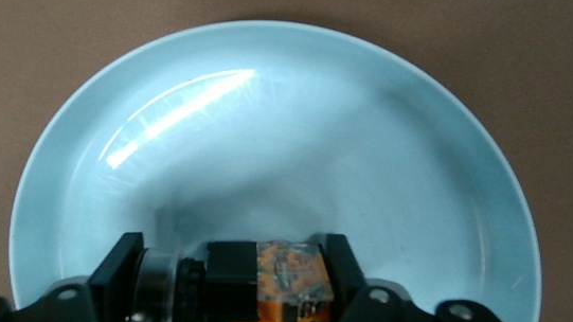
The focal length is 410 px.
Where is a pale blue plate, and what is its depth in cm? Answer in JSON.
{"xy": [267, 117], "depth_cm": 14.5}
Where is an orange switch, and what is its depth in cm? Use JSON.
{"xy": [273, 290], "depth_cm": 12.6}
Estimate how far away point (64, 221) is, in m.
0.155
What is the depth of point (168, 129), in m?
0.148
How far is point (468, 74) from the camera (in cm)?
14.4
